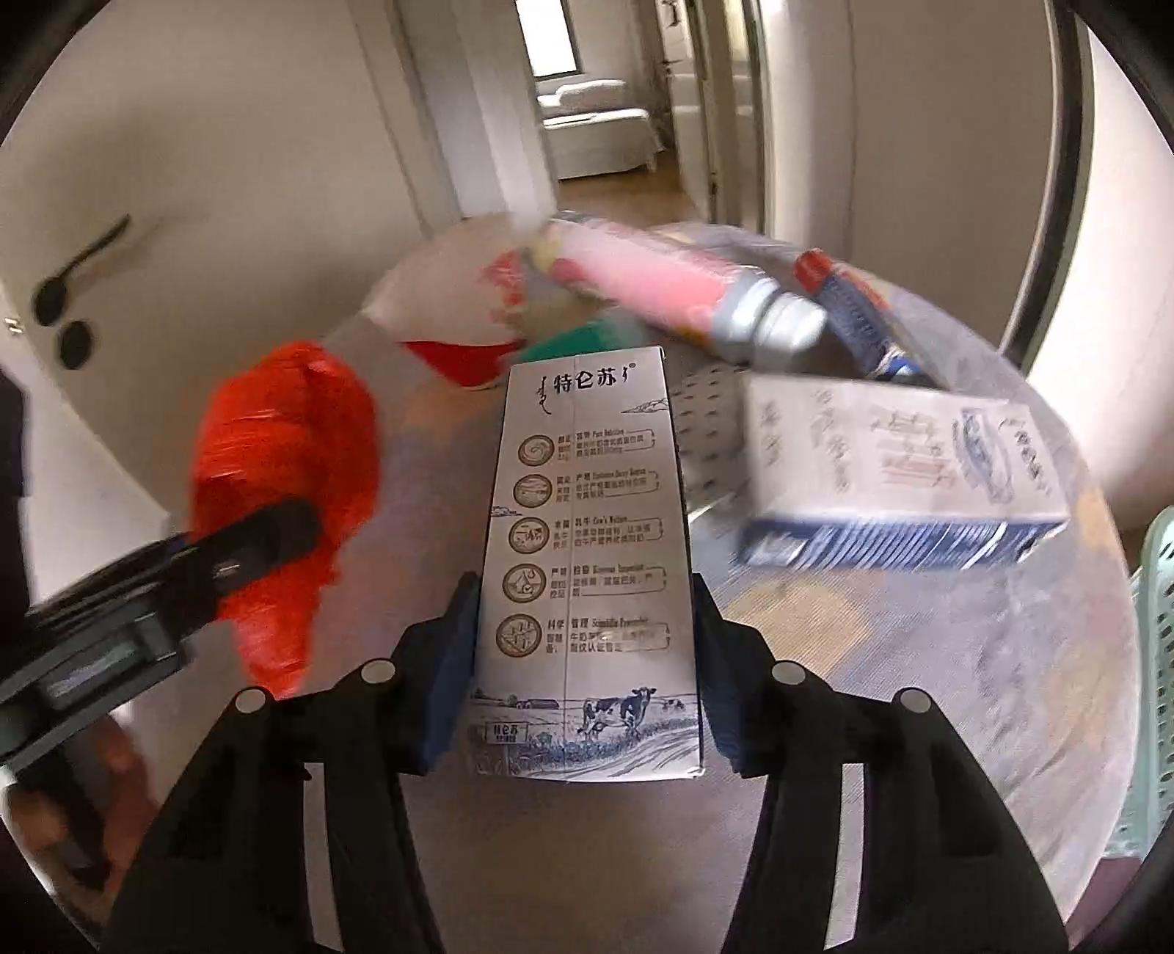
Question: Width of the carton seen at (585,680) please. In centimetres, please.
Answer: 4.8

